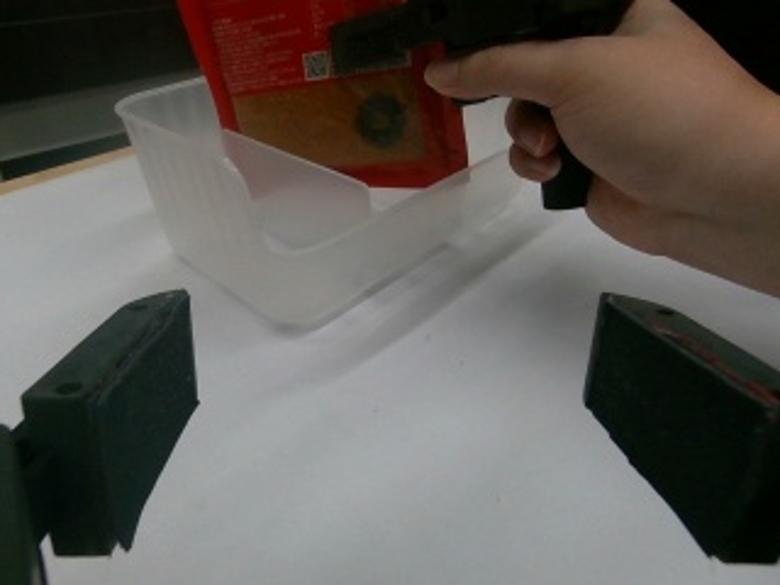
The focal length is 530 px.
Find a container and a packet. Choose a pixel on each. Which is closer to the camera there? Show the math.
Container: at (283, 227), depth ≈ 32.3 cm
Packet: at (366, 123), depth ≈ 28.8 cm
Compare the depths: 28.8 < 32.3
Answer: packet
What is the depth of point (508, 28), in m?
0.201
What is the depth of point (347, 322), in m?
0.276
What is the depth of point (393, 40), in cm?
24.7
